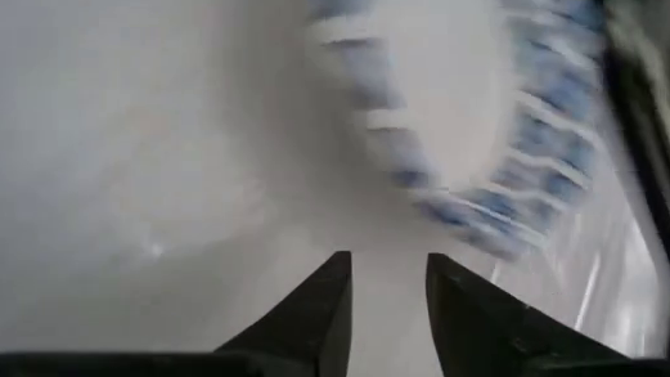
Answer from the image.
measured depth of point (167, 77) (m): 0.151
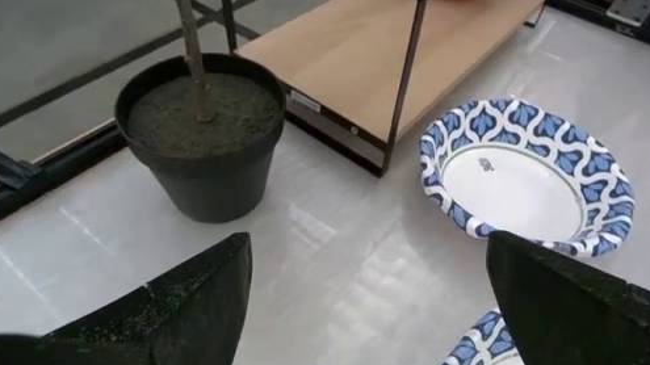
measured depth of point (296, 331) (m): 0.312
